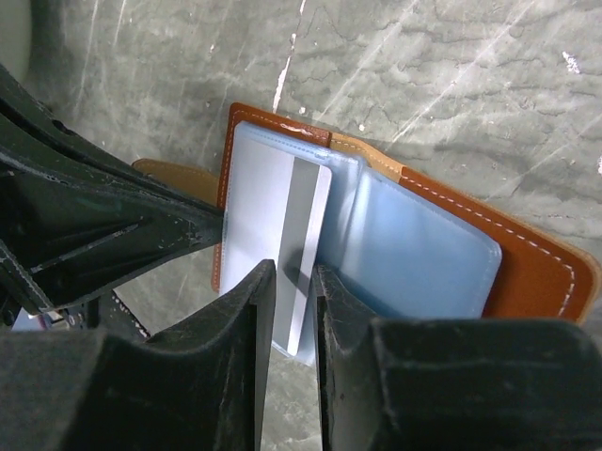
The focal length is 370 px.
The left/right gap between the gripper fingers and the pale grey VIP card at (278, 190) measures 9 millimeters left.
From the lens, the pale grey VIP card is about 152 millimeters away.
